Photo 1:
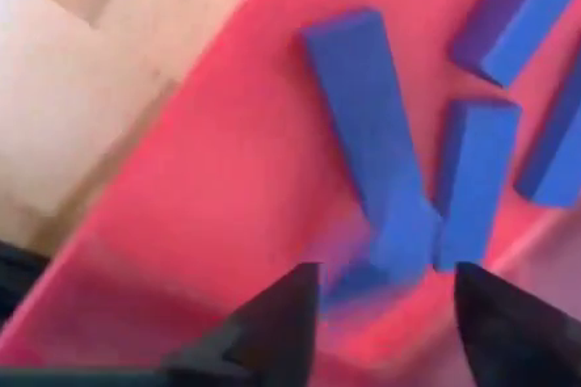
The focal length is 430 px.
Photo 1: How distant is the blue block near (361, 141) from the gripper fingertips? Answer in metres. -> 0.058
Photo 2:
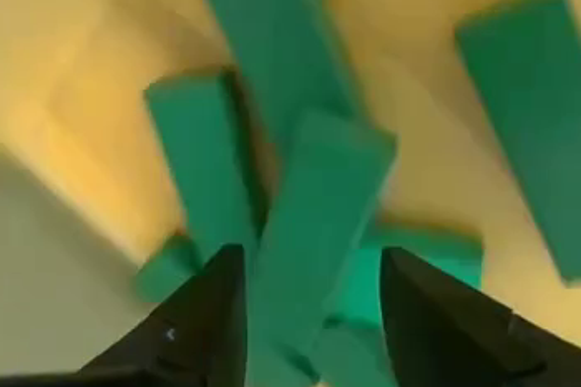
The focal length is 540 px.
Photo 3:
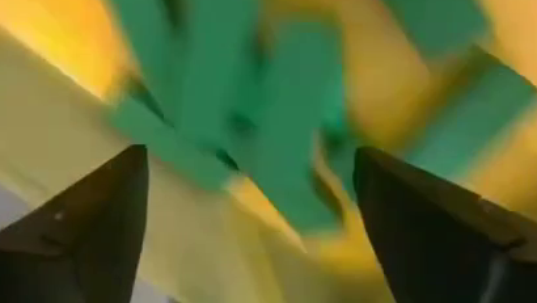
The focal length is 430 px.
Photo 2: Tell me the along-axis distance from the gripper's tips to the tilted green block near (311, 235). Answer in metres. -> 0.035
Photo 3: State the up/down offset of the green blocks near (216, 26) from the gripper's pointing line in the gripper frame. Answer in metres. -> 0.021 up
